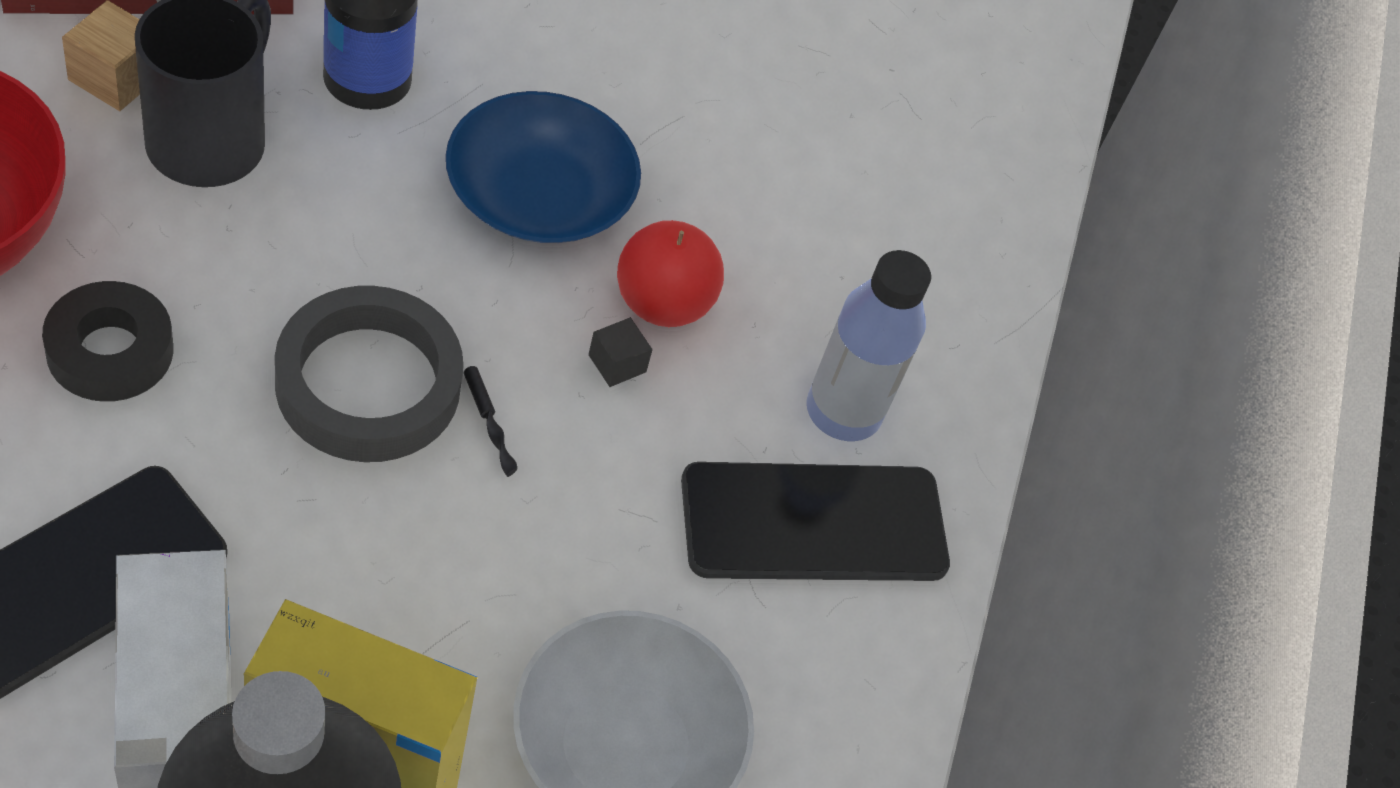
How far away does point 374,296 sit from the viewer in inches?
42.44

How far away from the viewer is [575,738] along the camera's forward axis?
3.189 ft

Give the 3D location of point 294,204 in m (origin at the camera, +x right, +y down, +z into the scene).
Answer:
(-0.242, -0.113, 1.134)

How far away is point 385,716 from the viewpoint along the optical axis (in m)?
0.776

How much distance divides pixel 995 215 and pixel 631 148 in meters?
0.242

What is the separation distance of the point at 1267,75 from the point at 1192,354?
0.212 m

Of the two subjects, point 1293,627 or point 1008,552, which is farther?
point 1008,552

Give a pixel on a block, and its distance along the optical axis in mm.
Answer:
(620, 352), 1085 mm

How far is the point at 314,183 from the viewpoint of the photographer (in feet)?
3.758

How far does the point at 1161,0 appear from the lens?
2422mm

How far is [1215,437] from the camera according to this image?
1074 mm

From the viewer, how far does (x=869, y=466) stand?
1092mm

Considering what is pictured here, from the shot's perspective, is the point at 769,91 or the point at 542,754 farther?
the point at 769,91

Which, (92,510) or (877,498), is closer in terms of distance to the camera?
(92,510)

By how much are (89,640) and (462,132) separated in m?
0.386

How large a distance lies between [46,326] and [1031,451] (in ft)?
3.082

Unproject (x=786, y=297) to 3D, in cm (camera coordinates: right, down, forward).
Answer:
(5.3, -5.9, 116.1)

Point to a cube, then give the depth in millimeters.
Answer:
(104, 55), 1120 millimeters

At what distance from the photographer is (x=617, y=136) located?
3.872 ft
